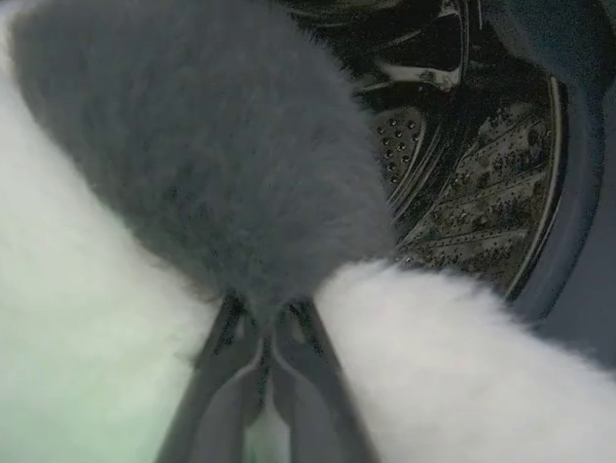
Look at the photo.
Q1. What's the distance between the point at (575, 205) and the point at (607, 132), in cm? Format: JSON
A1. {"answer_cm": 4.1}

Q2. closest to cam between the point at (578, 205) and the point at (575, 67)? Format: JSON
A2. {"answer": "point at (575, 67)"}

Q3. How far are the point at (536, 276) and the point at (615, 291) from each other, in cm? Format: JSON
A3. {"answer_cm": 4.1}

Q4. For the log: distance between the point at (578, 205) and the point at (606, 149), in cm? Format: JSON
A4. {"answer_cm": 3.2}

